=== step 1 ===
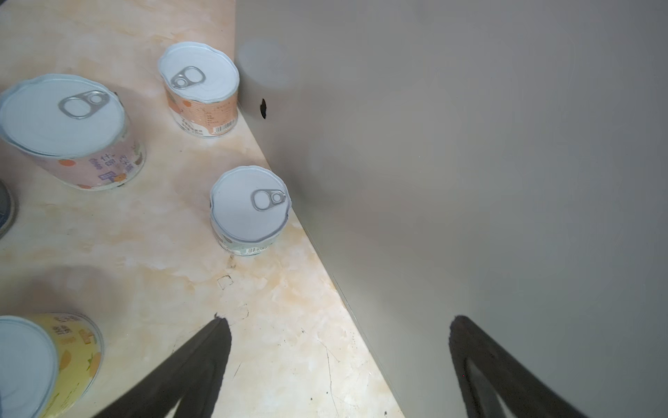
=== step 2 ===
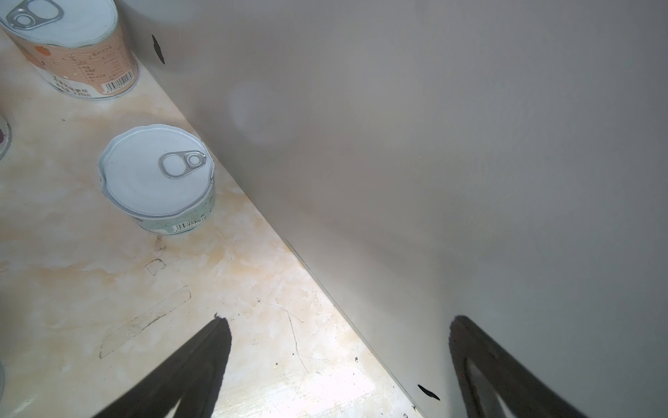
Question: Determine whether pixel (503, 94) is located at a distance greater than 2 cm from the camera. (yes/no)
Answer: yes

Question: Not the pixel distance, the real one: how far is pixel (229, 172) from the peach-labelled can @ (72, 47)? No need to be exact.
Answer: 14 cm

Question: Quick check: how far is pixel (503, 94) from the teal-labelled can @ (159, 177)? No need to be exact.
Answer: 22 cm

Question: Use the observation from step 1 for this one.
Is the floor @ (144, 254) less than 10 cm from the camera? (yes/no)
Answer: no

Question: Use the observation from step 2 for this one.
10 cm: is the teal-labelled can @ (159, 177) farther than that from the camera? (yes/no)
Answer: yes

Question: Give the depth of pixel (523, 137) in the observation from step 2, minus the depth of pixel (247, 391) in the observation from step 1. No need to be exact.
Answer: -16 cm

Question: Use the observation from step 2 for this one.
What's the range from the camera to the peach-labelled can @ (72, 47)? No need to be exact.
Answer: 18 cm

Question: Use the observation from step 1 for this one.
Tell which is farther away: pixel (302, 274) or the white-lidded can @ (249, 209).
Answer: pixel (302, 274)

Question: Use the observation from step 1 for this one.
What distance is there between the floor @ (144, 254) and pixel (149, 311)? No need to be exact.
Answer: 5 cm

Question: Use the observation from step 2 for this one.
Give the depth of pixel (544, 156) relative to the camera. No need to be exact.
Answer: 6 cm

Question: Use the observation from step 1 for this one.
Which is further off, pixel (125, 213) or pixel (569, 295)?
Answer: pixel (125, 213)

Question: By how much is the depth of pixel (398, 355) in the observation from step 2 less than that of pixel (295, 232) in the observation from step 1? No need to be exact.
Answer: 7 cm

